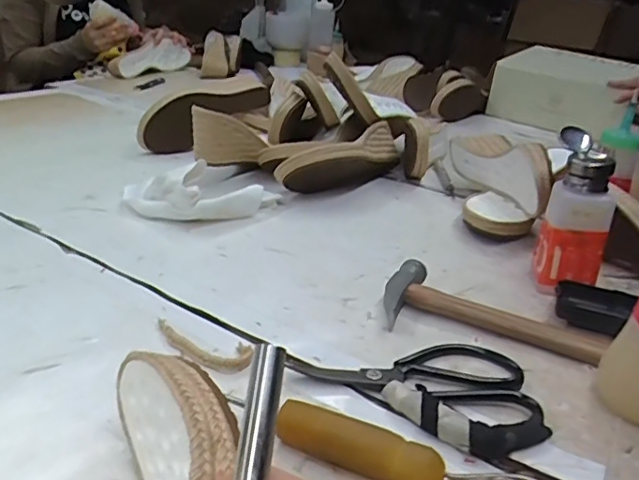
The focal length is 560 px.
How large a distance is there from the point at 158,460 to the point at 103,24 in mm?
1209

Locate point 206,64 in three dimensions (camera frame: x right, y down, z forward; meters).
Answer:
(-0.284, -0.442, 1.405)

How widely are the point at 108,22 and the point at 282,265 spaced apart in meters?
0.964

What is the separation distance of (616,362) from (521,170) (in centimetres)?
29.6

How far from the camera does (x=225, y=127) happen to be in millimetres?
707

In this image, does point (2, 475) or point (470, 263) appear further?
point (470, 263)

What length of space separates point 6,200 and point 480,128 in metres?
0.906

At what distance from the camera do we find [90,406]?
37.6 centimetres

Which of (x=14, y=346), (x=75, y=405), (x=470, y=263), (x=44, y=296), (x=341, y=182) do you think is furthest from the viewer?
(x=341, y=182)

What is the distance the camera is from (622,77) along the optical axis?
3.459ft

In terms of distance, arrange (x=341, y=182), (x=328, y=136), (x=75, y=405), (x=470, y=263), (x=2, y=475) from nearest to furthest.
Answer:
(x=2, y=475)
(x=75, y=405)
(x=470, y=263)
(x=341, y=182)
(x=328, y=136)

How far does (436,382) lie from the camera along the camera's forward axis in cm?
42.4

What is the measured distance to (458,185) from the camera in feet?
2.700

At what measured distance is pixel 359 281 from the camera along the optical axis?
0.564 meters

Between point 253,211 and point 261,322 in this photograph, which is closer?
point 261,322

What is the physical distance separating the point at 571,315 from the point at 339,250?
241mm

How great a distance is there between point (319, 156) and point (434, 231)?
6.63 inches

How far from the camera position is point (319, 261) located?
0.596 m

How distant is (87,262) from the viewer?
0.551 meters

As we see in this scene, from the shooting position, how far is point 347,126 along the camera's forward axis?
0.810m

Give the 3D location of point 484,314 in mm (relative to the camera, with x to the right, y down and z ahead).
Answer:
(146, 66, 494)

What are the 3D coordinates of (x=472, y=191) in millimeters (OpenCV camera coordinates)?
(219, -69, 799)

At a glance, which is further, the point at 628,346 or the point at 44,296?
the point at 44,296
